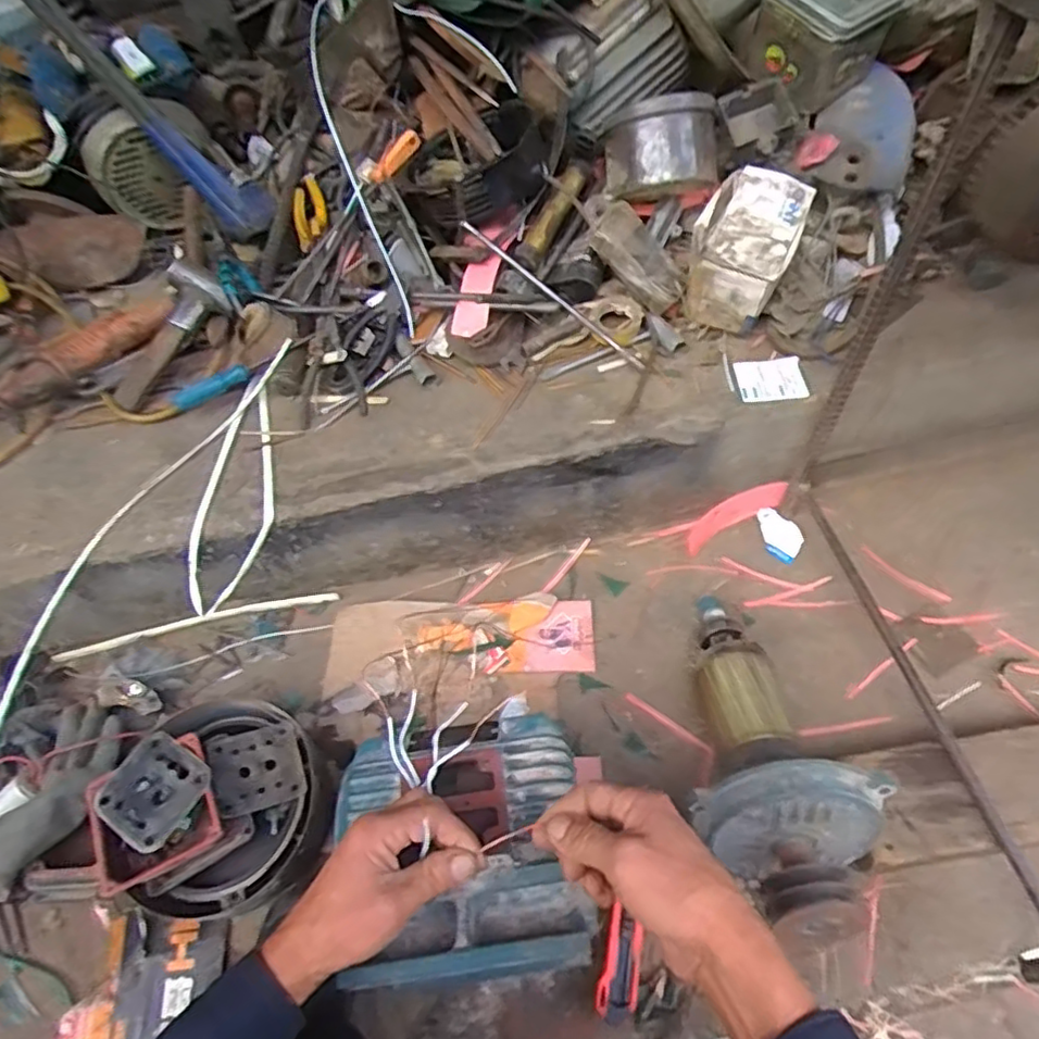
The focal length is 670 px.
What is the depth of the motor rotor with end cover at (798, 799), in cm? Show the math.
Opposite edges: (703, 598), (851, 901)
Physical size across the view ≈ 32.8 cm
Apparent size = √((851 − 703)² + (901 − 598)²) = 337 px
Distance from the camera = focal length × physical size / apparent size = 670 × 32.8 / 337 = 65.2 cm
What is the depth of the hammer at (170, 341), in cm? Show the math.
Opposite edges: (193, 264), (129, 412)
Physical size across the view ≈ 20.2 cm
Apparent size = √((193 − 129)² + (412 − 264)²) = 161 px
Distance from the camera = focal length × physical size / apparent size = 670 × 20.2 / 161 = 84.1 cm
